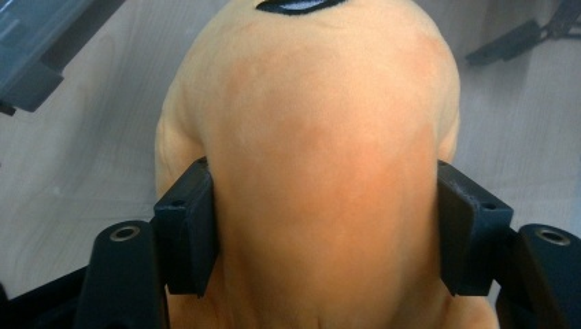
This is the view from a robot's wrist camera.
Depth check: which is nearer the camera, the orange plush toy at 322,156 or pixel 551,66? -> orange plush toy at 322,156
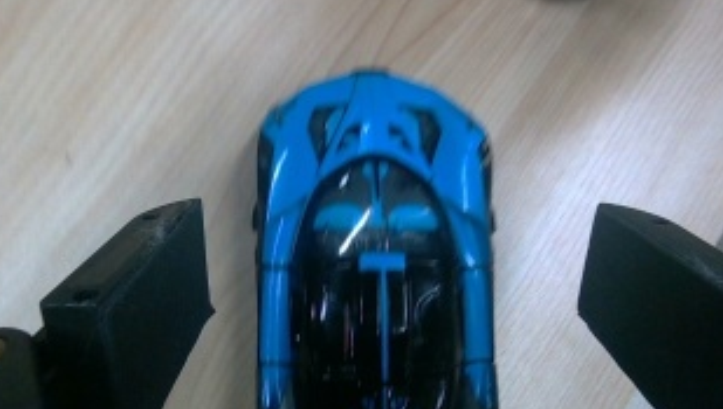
Depth check: which is nearer the camera, the blue toy car at 375,312 or pixel 607,405? -> blue toy car at 375,312
